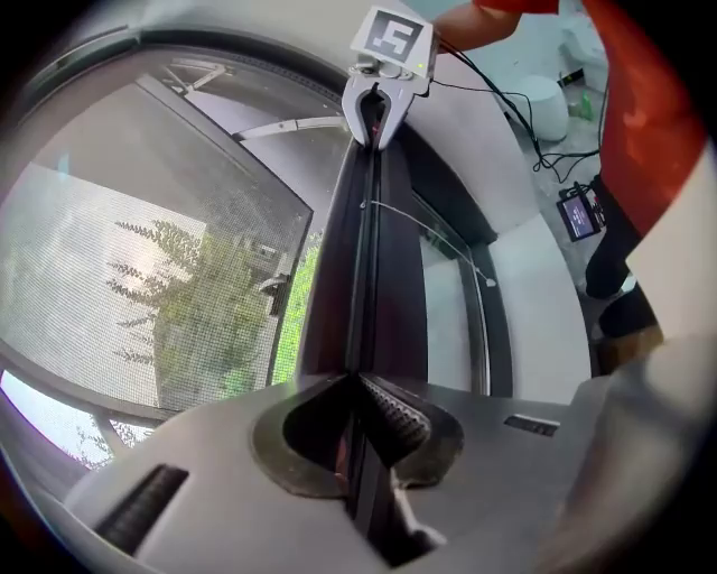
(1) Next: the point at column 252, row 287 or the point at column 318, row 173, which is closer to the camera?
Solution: The point at column 252, row 287 is nearer.
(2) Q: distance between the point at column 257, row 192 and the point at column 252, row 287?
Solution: 0.287 meters
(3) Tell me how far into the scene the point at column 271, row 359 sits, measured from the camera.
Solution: 0.372 meters or so.
